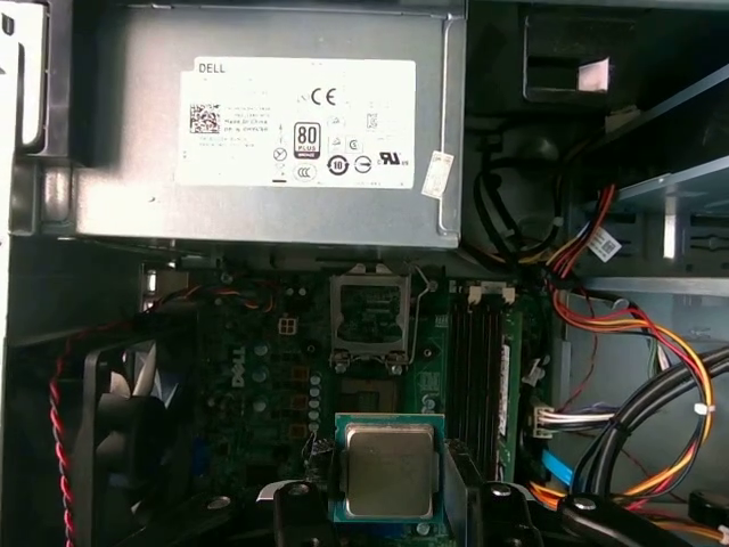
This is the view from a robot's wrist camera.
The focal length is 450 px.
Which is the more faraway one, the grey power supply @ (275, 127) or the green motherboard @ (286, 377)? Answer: the green motherboard
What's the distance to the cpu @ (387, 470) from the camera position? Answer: 0.151 m
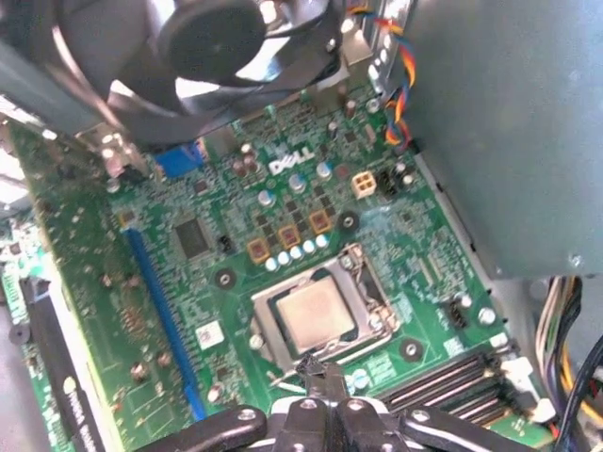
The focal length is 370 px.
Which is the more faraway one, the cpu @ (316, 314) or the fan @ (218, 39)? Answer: the cpu
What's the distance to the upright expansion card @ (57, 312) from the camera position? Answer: 0.137 m
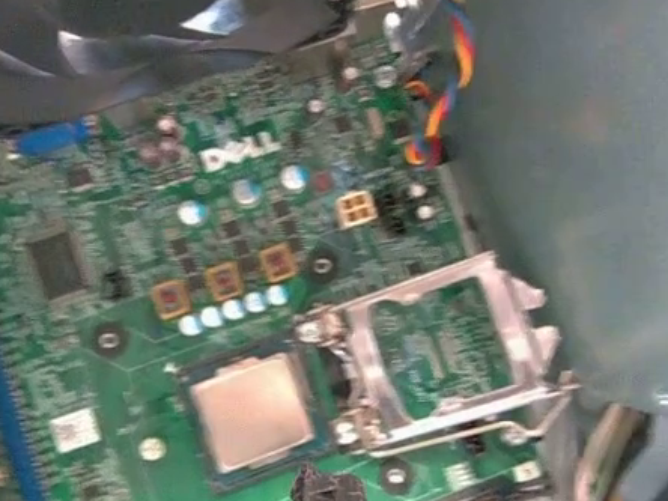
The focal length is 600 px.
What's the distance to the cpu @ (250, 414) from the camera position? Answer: 0.193 m
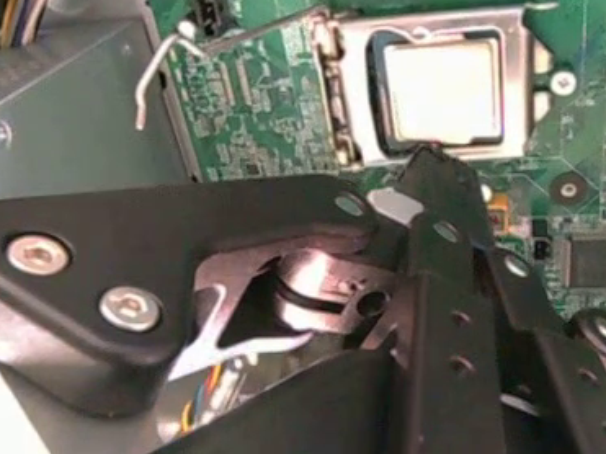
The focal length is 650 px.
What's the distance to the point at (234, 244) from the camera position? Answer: 0.094 m
